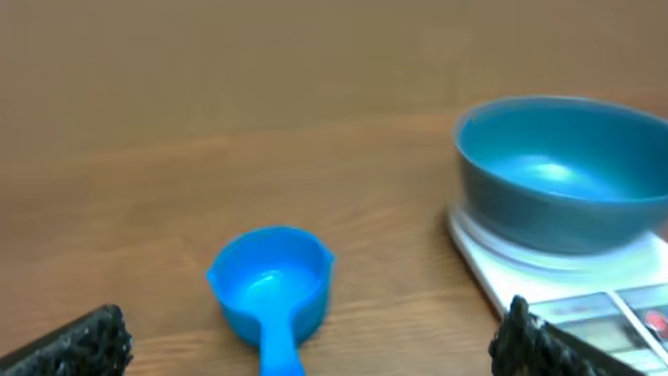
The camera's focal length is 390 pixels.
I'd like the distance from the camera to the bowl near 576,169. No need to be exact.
37cm
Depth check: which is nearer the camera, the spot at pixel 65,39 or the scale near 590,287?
the scale near 590,287
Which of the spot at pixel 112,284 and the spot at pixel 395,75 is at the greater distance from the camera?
the spot at pixel 395,75
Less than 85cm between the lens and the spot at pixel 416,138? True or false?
true
